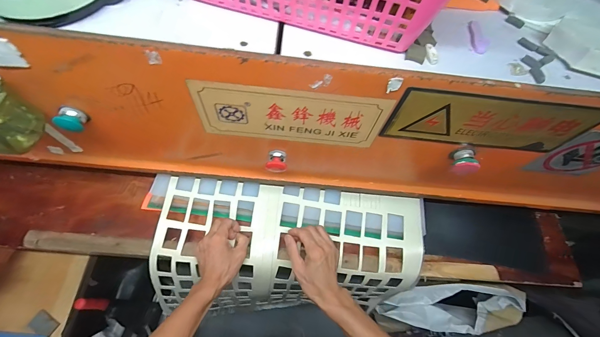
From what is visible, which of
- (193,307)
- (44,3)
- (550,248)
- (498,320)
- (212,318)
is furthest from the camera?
(212,318)

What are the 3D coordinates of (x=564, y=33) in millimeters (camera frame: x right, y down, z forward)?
(337, -172, 354)

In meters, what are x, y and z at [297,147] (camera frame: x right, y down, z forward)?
(-0.005, -0.044, 0.585)

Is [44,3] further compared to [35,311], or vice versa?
[35,311]

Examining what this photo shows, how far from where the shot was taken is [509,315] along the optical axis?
35.50 inches

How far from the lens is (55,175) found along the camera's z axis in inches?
24.69

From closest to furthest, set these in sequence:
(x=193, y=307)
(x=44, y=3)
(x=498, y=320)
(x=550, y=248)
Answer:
(x=44, y=3) → (x=193, y=307) → (x=550, y=248) → (x=498, y=320)

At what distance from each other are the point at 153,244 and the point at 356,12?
547 mm

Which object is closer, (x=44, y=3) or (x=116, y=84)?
(x=44, y=3)

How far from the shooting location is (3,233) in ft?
1.900

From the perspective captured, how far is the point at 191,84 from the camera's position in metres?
0.356

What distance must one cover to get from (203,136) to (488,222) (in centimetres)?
77.1

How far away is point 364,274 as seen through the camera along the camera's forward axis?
0.579 metres

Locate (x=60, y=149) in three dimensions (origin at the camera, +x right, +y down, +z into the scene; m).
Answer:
(-0.480, -0.039, 0.557)

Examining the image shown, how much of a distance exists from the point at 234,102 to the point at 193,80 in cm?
5.9

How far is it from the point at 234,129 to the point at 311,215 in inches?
10.28

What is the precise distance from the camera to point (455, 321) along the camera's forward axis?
88.2cm

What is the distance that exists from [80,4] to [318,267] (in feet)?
1.567

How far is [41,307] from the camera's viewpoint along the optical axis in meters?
0.709

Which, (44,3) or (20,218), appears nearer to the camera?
(44,3)

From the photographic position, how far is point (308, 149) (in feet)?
1.928

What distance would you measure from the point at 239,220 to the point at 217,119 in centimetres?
25.8

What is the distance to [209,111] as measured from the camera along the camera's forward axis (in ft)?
1.330
